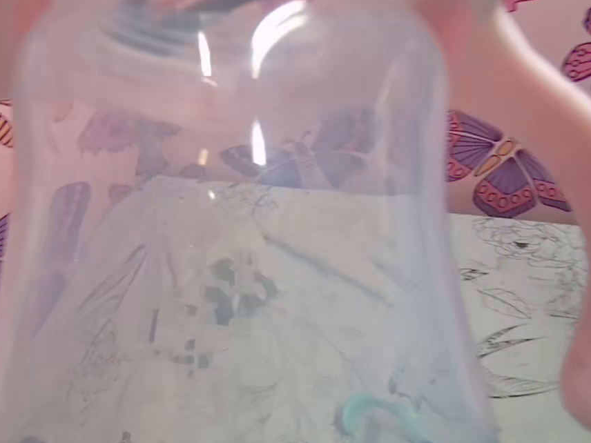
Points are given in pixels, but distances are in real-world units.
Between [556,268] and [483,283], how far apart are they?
0.297ft

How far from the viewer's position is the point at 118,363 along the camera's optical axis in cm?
7.8

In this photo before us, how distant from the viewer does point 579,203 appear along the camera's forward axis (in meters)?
0.070

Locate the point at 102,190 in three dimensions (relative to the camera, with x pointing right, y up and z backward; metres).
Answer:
(-0.039, 0.006, -0.089)

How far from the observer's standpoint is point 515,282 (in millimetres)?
582

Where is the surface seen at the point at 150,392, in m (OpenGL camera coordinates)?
(-0.025, -0.027, -0.078)

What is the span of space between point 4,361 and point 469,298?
55.1cm

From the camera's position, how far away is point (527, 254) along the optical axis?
2.053 ft

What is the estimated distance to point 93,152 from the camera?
0.085 meters

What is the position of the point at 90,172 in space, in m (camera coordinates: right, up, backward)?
(-0.041, 0.009, -0.086)

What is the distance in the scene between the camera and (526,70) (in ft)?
0.208

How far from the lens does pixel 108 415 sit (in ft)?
0.224

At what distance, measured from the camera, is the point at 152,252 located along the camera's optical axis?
0.305 ft

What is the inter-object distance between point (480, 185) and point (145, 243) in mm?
696

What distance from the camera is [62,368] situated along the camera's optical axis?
0.070 metres
